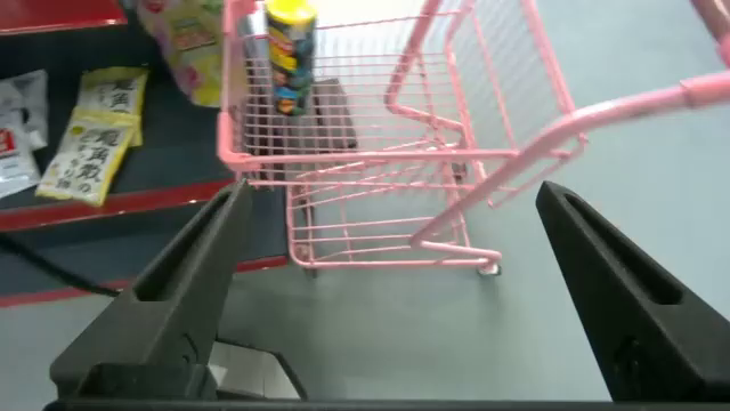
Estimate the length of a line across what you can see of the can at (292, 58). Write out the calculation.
Real size ≈ 6.3 cm
Edges: (269, 58), (313, 58)
Size in the image = 313 − 269 = 44 px
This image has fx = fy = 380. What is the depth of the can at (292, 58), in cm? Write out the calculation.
Distance = focal length × real size / size in the image = 380 × 6.3 / 44 = 54.4 cm
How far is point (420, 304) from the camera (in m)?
1.129
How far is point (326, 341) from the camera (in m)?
1.092
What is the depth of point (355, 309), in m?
1.121
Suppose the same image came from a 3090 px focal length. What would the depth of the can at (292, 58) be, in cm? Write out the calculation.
Distance = focal length × real size / size in the image = 3090 × 6.3 / 44 = 442.4 cm
